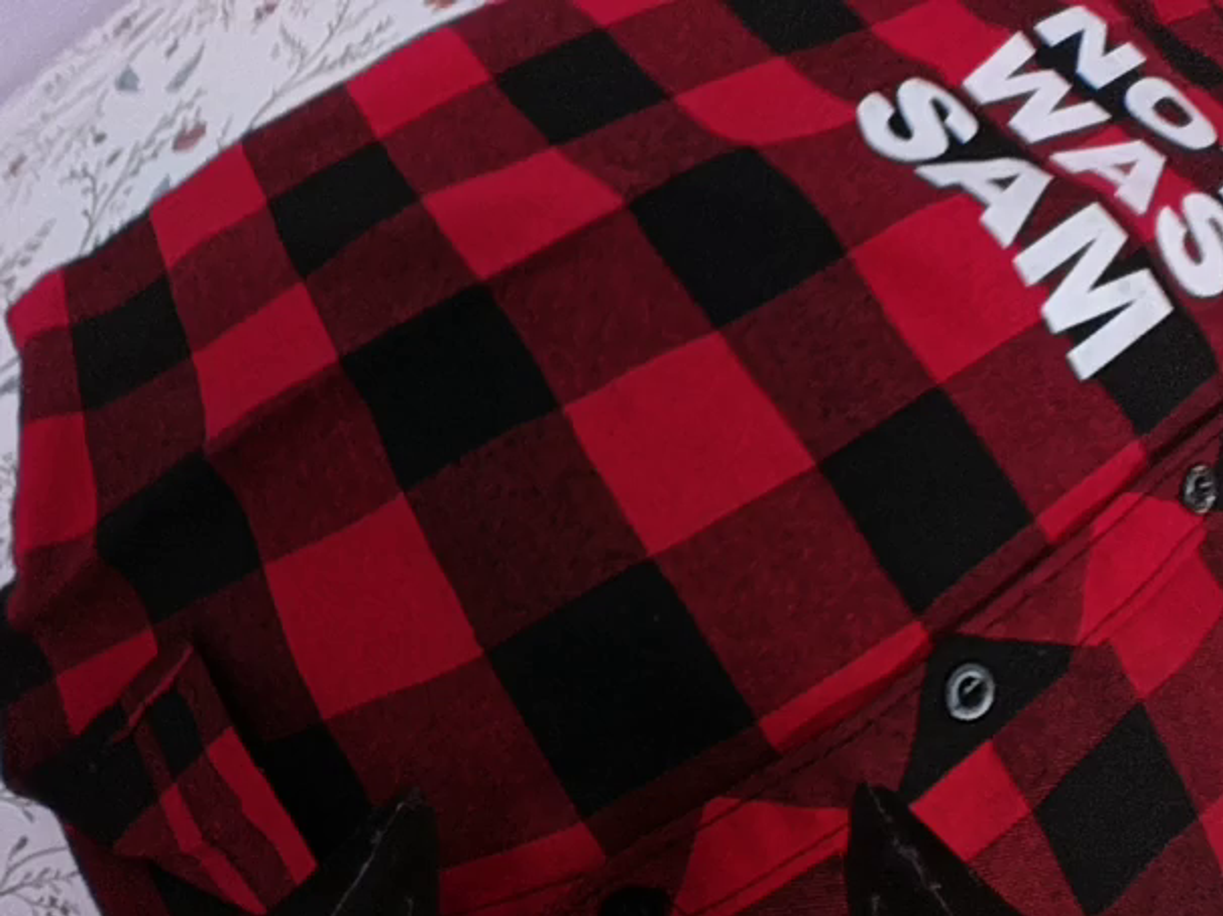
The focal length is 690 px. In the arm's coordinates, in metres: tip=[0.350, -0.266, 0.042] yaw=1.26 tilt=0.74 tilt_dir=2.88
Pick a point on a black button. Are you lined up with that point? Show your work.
Black button: pixel (628, 912)
Spot straight below the gripper: (649, 787)
Error right in the image ~ -0.005 m
Error up in the image ~ -0.027 m
Image right, in the arm's axes = (cos(yaw), sin(yaw)) = (cos(1.26), sin(1.26)) = (0.306, 0.952)
Image up, in the arm's axes = (-sin(yaw), cos(yaw)) = (-0.952, 0.306)
Move = error right * image right + error up * image up = -0.005 * (0.306, 0.952) + (-0.027) * (-0.952, 0.306) = (0.024, -0.013) m
Target = tip + move = (0.350, -0.266) + (0.024, -0.013) = (0.374, -0.279) m
Distance to move = sqrt(0.024**2 + (-0.013)**2) = 0.027 m
Lined up (within 0.02 m)? 0.027 >= 0.02, so no
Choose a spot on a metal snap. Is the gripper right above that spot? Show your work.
Metal snap: pixel (971, 691)
Spot straight below the gripper: (649, 787)
Error right in the image ~ 0.066 m
Error up in the image ~ 0.016 m
Image right, in the arm's axes = (cos(yaw), sin(yaw)) = (cos(1.26), sin(1.26)) = (0.306, 0.952)
Image up, in the arm's axes = (-sin(yaw), cos(yaw)) = (-0.952, 0.306)
Move = error right * image right + error up * image up = 0.066 * (0.306, 0.952) + 0.016 * (-0.952, 0.306) = (0.005, 0.068) m
Target = tip + move = (0.350, -0.266) + (0.005, 0.068) = (0.355, -0.198) m
Distance to move = sqrt(0.005**2 + 0.068**2) = 0.068 m
Lined up (within 0.02 m)? 0.068 >= 0.02, so no
